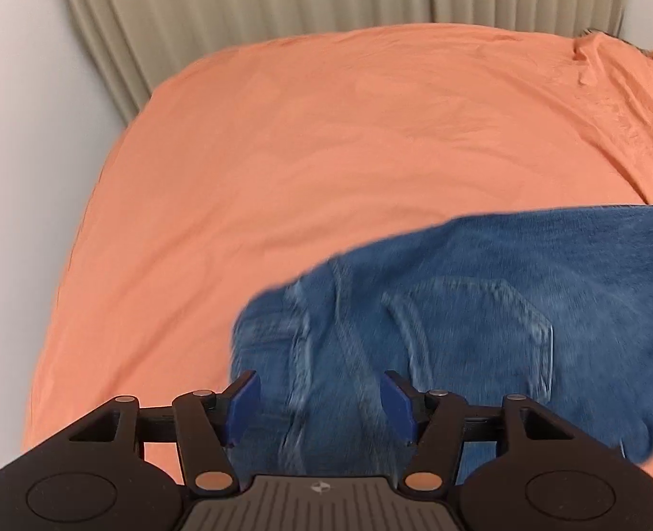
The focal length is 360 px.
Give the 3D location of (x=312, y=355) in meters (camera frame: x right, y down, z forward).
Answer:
(-0.010, 0.066, 0.254)

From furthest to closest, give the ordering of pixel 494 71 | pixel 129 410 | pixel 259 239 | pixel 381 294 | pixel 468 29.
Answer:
1. pixel 468 29
2. pixel 494 71
3. pixel 259 239
4. pixel 381 294
5. pixel 129 410

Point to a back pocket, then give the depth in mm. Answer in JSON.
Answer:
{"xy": [471, 326], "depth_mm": 259}

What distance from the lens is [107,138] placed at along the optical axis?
115.2cm

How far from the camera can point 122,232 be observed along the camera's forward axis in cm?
37.4

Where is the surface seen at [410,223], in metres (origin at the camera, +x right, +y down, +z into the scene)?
(0.082, -0.042, 0.341)

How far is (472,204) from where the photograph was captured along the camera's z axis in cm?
35.1

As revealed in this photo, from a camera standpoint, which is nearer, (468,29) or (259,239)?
(259,239)

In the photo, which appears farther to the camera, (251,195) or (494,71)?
(494,71)

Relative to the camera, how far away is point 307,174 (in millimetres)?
398

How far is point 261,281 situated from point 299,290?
46mm

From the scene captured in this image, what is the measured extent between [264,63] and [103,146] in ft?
2.866

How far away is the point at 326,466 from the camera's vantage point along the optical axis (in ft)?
0.672

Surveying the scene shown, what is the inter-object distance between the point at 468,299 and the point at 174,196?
34.3 cm

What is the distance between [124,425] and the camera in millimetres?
73

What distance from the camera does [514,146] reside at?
1.335ft

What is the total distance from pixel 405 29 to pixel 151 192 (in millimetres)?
652

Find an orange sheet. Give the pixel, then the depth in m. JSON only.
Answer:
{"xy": [318, 163], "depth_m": 0.408}

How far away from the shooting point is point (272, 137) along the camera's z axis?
45.2 centimetres
